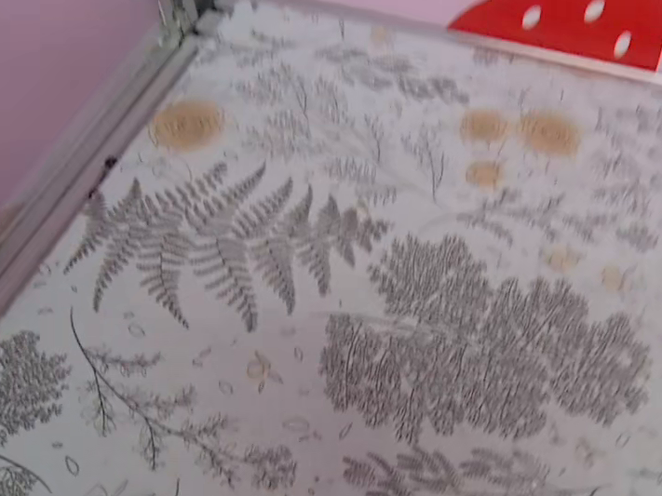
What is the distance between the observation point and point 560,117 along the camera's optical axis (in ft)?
1.151

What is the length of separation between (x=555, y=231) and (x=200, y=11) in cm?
28.1

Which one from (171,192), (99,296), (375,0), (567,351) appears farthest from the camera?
(375,0)

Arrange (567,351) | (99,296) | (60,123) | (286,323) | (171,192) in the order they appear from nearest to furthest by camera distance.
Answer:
(567,351) → (286,323) → (99,296) → (171,192) → (60,123)

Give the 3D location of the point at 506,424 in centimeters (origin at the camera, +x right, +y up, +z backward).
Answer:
(7.4, -7.0, -25.2)

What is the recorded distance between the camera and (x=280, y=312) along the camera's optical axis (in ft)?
0.974

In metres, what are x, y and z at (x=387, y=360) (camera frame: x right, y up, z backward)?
(0.026, -0.046, -0.276)

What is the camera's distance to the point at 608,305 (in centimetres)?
27.7

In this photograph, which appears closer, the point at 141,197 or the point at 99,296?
the point at 99,296

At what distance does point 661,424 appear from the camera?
0.795ft

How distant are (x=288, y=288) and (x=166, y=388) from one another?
6.4 cm

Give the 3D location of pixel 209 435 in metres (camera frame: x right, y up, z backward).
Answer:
(-0.045, -0.070, -0.268)

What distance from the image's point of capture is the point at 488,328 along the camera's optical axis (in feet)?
0.913

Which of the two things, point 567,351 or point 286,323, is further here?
point 286,323

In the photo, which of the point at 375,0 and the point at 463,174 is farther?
the point at 375,0

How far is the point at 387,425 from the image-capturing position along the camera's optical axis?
26.0cm

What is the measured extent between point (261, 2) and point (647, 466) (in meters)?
0.363

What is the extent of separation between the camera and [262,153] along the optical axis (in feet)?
1.172

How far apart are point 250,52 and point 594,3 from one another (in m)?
0.220

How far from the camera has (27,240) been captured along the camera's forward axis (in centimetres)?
34.2

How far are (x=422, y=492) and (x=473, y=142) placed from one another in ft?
0.602

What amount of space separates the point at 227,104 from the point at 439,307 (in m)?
0.178

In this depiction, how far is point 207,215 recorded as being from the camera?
1.100ft
